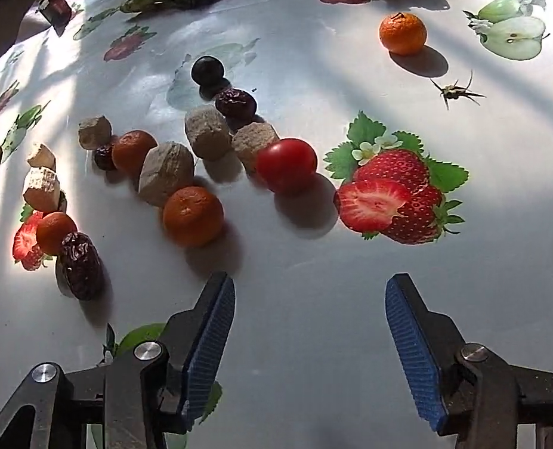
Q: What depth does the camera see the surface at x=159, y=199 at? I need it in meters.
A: Estimated at 0.202 meters.
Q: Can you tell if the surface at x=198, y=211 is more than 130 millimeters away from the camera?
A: Yes.
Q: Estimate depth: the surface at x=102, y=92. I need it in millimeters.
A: The surface at x=102, y=92 sits about 326 millimeters away.
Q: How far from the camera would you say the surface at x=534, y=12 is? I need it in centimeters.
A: Its depth is about 19.8 centimeters.
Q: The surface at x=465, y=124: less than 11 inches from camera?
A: Yes.
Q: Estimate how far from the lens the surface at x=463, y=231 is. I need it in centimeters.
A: Looks like 15.6 centimeters.
